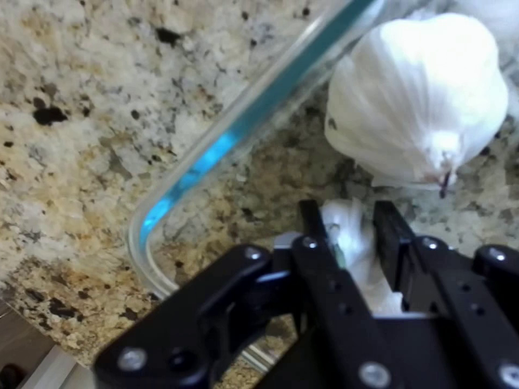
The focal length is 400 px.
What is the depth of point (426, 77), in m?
0.12
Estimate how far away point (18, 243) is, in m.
0.24
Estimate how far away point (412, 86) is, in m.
0.12
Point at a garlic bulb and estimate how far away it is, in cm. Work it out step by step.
Location: (417, 103)
Edges: (360, 40), (478, 152)
Span in the image = √((478 − 360)² + (152 − 40)²) = 163 px
Real span ≈ 5.4 cm
Depth = focal length × real span / span in the image = 400 × 5.4 / 163 = 13.3 cm
